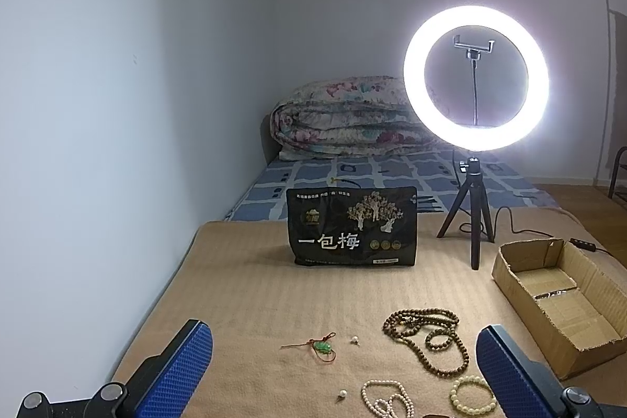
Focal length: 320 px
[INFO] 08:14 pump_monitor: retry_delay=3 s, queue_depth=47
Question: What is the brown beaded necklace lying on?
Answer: The tan blanket

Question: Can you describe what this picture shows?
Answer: A bed covered with a tan blanket holds a black printed bag, a lit ring light on a tripod, an open cardboard box and some beaded jewelry, with two blue gripper fingers in the foreground.

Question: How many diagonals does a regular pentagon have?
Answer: A regular pentagon has five diagonals.

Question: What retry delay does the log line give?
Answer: The retry delay is 3 s.

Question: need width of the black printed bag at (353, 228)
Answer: 0.143 m

